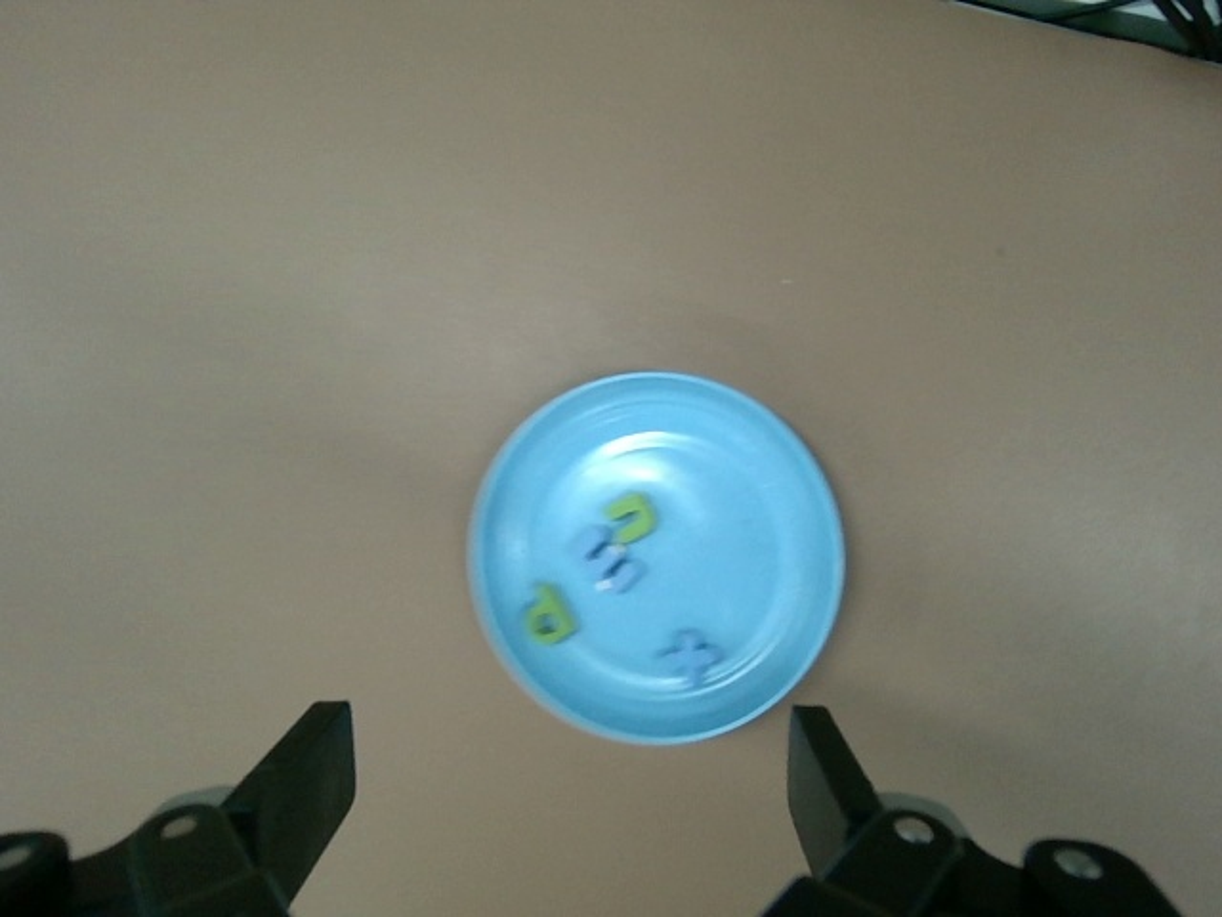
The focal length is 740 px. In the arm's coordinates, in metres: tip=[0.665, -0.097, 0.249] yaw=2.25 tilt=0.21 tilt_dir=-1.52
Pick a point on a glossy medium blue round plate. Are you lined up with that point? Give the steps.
Glossy medium blue round plate: at (655, 553)
Spot straight below the gripper: (678, 593)
Gap right in the image: about -0.012 m
Gap up in the image: about 0.022 m
Image right, in the arm's axes = (cos(yaw), sin(yaw)) = (cos(2.25), sin(2.25)) = (-0.628, 0.778)
Image up, in the arm's axes = (-sin(yaw), cos(yaw)) = (-0.778, -0.628)
Move = gap right * image right + gap up * image up = -0.012 * (-0.628, 0.778) + 0.022 * (-0.778, -0.628) = (-0.010, -0.023) m
Target = tip + move = (0.665, -0.097) + (-0.010, -0.023) = (0.655, -0.120) m
Length of the move = sqrt((-0.010)^2 + (-0.023)^2) = 0.025 m
Lined up (within 0.02 m)? 0.025 >= 0.02, so no
